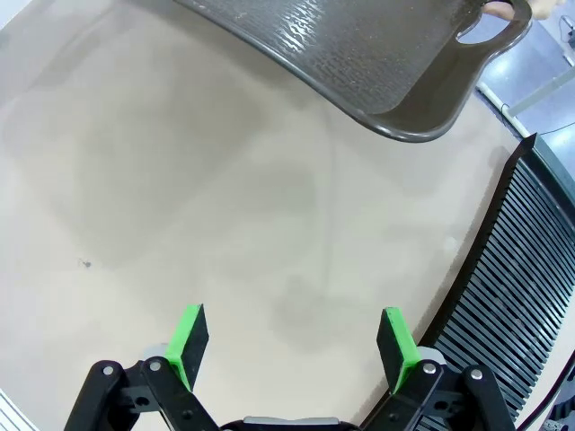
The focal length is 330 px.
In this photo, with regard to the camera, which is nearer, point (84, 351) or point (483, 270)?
point (84, 351)

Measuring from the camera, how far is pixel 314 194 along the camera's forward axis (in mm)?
278

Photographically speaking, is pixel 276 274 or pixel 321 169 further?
pixel 321 169

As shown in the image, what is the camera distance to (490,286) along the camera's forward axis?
26.7cm

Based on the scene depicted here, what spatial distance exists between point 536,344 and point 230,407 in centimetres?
33.4

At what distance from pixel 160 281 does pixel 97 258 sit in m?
0.061

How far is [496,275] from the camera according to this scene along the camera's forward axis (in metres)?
0.270

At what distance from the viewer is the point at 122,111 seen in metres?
0.262

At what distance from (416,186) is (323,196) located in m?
0.097

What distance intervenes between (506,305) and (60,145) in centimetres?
47.0

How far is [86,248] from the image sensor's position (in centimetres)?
24.0

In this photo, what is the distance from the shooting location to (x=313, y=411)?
0.248 metres

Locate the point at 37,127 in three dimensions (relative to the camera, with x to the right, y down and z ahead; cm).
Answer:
(-25.4, -9.9, 24.5)

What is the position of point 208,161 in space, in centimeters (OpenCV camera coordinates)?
(-6.8, -5.4, 26.8)

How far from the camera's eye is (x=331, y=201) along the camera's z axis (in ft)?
0.916

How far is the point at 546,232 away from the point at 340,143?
0.883 ft

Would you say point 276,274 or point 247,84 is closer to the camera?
point 276,274

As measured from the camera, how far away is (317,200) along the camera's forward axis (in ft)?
0.911

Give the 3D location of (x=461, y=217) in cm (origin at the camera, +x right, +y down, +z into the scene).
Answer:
(18.0, -0.6, 29.9)

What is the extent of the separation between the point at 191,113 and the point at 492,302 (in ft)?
1.117

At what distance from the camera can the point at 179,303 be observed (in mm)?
246
